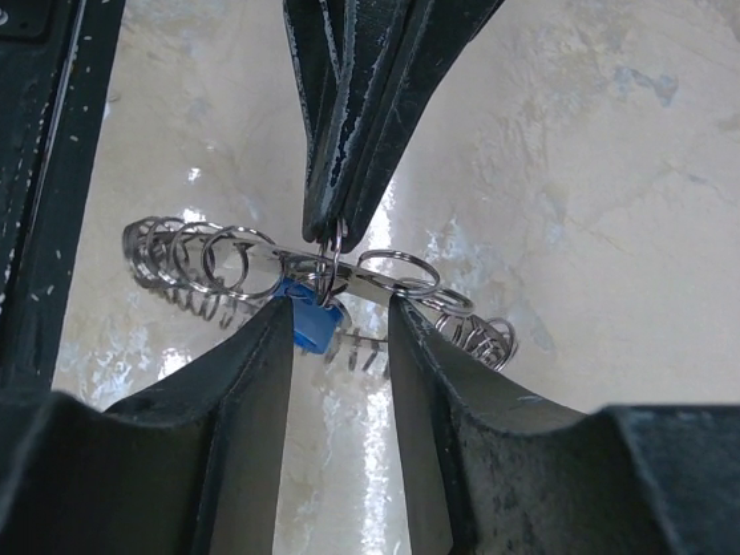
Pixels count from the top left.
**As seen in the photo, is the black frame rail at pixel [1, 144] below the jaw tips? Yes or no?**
No.

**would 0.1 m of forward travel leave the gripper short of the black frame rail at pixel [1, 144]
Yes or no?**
yes

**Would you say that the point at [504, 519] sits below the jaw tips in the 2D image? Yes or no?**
Yes.

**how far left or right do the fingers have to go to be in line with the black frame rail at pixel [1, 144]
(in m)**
Approximately 0.249 m left.

